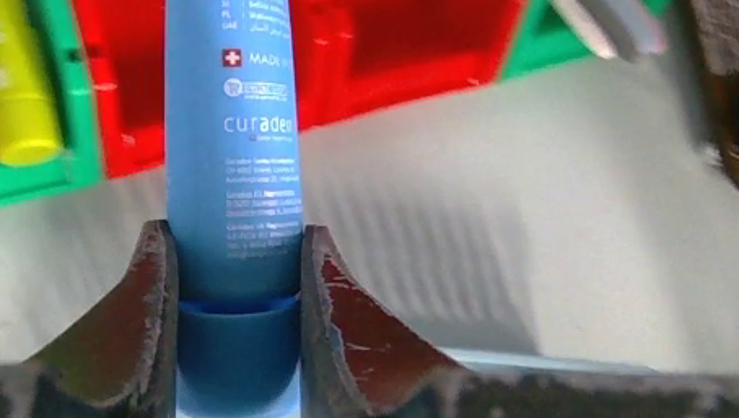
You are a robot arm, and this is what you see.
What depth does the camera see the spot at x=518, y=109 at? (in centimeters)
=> 48.9 centimeters
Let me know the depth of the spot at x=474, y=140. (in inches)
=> 18.6 inches
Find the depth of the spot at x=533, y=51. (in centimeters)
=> 44.0 centimeters
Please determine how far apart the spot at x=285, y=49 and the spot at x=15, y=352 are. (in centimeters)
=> 29.0 centimeters
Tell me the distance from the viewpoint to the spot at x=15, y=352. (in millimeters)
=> 346 millimeters
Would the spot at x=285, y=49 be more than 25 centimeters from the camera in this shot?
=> no
